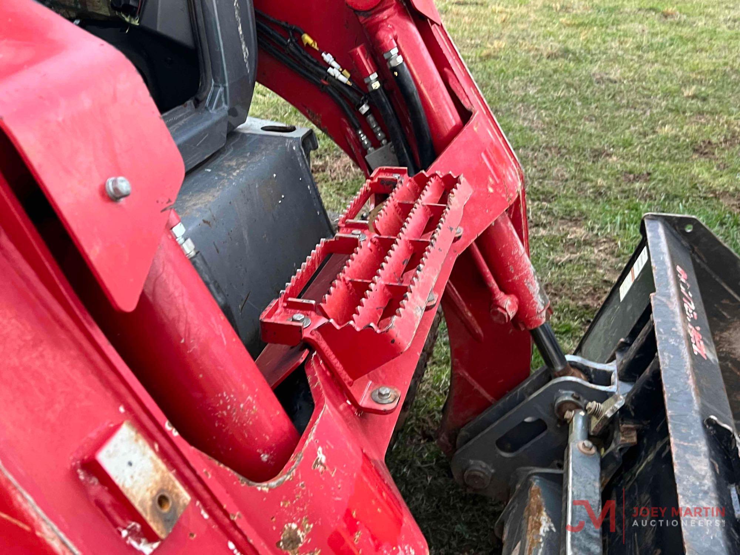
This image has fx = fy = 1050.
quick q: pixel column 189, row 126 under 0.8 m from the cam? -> No.
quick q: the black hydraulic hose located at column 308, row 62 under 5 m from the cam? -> Yes.
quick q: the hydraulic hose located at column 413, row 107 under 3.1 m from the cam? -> Yes.
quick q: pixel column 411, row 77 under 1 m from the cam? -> No.
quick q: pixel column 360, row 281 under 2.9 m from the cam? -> Yes.
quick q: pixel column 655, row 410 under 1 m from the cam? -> No.
